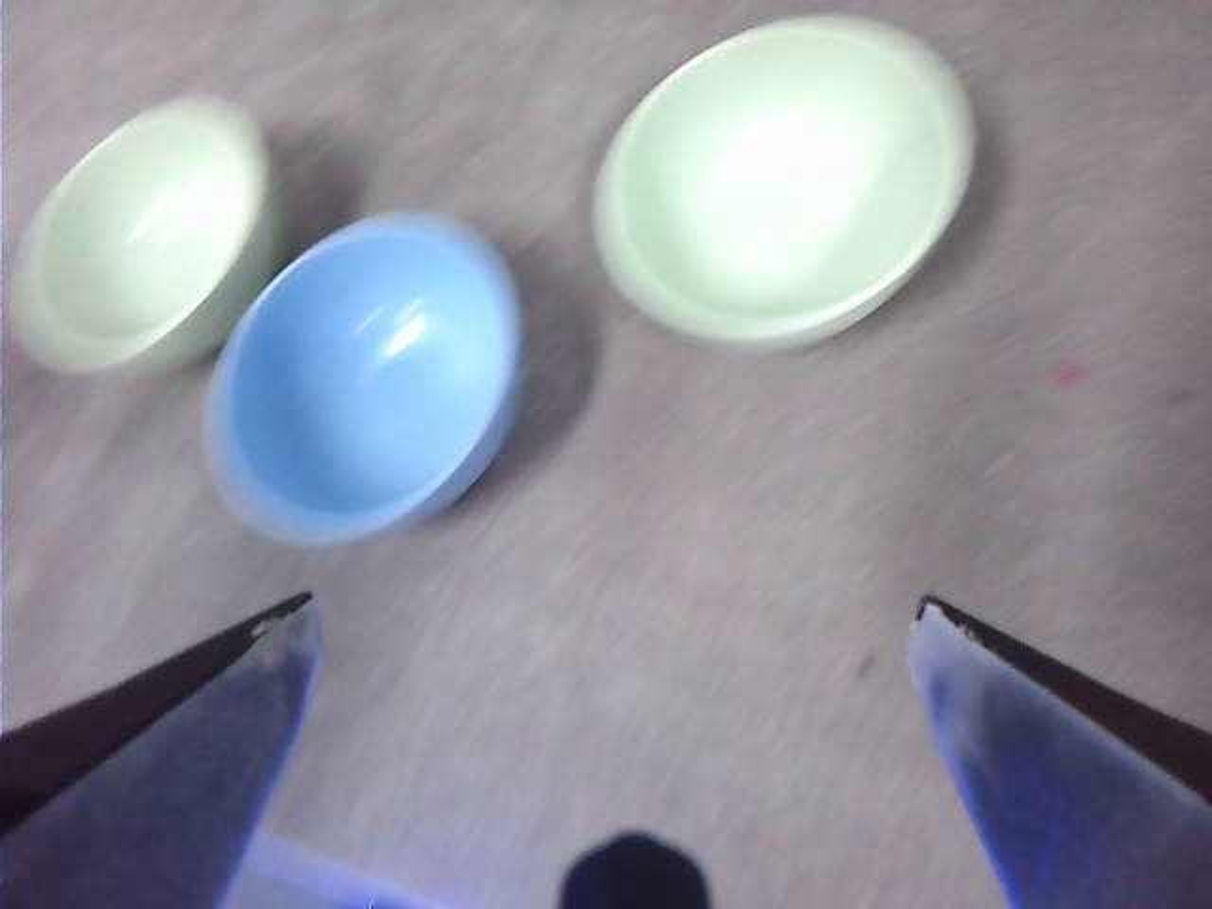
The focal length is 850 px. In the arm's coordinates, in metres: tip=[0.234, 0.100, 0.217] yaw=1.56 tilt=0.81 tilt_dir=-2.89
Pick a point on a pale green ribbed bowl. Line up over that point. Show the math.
Pale green ribbed bowl: at (786, 182)
Going straight down, the gripper lands at: (758, 732)
Gap right in the image: about 0.027 m
Gap up in the image: about 0.235 m
Image right, in the arm's axes = (cos(yaw), sin(yaw)) = (cos(1.56), sin(1.56)) = (0.011, 1.000)
Image up, in the arm's axes = (-sin(yaw), cos(yaw)) = (-1.000, 0.011)
Move = gap right * image right + gap up * image up = 0.027 * (0.011, 1.000) + 0.235 * (-1.000, 0.011) = (-0.235, 0.030) m
New position = tip + move = (0.234, 0.100) + (-0.235, 0.030) = (-0.001, 0.130) m
Distance to move = sqrt((-0.235)^2 + 0.030^2) = 0.237 m
Lined up to begin with (within 0.02 m)? 0.237 >= 0.02, so no
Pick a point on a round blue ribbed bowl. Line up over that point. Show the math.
Round blue ribbed bowl: at (366, 374)
Going straight down, the gripper lands at: (758, 732)
Gap right in the image: about -0.181 m
Gap up in the image: about 0.169 m
Image right, in the arm's axes = (cos(yaw), sin(yaw)) = (cos(1.56), sin(1.56)) = (0.011, 1.000)
Image up, in the arm's axes = (-sin(yaw), cos(yaw)) = (-1.000, 0.011)
Move = gap right * image right + gap up * image up = -0.181 * (0.011, 1.000) + 0.169 * (-1.000, 0.011) = (-0.171, -0.179) m
New position = tip + move = (0.234, 0.100) + (-0.171, -0.179) = (0.063, -0.079) m
Distance to move = sqrt((-0.171)^2 + (-0.179)^2) = 0.248 m
Lined up to begin with (within 0.02 m)? 0.248 >= 0.02, so no
